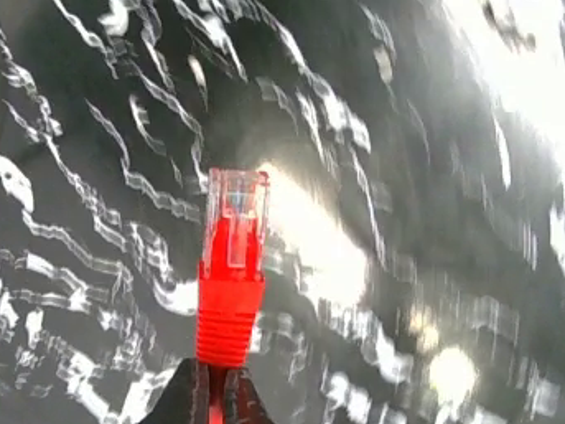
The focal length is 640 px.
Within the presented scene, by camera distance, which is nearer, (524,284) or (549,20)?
(549,20)

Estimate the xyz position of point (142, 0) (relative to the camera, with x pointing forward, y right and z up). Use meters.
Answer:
(0.322, -0.069, 0.102)

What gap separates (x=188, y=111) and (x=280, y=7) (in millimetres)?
67

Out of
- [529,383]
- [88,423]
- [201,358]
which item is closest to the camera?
[201,358]

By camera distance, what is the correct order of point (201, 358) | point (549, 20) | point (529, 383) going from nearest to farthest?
1. point (201, 358)
2. point (549, 20)
3. point (529, 383)

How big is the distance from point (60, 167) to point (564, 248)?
0.266 meters

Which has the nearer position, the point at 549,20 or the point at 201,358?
the point at 201,358

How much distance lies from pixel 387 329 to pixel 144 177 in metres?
0.155

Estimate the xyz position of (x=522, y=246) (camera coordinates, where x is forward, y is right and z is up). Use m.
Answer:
(0.331, 0.120, -0.018)

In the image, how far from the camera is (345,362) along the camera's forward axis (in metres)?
0.359

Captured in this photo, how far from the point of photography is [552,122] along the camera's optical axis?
31.5 cm

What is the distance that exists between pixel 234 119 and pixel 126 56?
0.208ft

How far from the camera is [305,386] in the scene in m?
0.365

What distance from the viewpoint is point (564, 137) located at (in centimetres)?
31.6

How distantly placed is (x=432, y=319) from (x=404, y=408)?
57mm

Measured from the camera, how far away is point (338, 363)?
1.180 feet

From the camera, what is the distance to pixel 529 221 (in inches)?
12.90

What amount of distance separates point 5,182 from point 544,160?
28.2 centimetres

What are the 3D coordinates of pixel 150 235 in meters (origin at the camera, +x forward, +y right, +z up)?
(0.353, -0.073, -0.013)

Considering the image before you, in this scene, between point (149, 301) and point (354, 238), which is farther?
point (149, 301)

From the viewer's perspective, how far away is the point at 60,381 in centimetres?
38.6

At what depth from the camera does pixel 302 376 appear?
1.195ft

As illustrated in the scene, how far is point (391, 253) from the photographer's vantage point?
0.340 m
